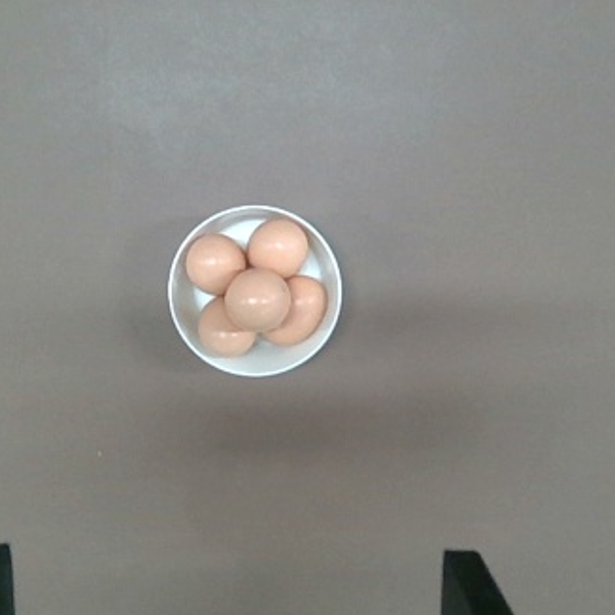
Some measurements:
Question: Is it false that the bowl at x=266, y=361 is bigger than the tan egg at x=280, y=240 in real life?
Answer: no

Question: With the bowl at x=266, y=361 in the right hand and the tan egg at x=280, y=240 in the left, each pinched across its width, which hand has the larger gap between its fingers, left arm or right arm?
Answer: right arm

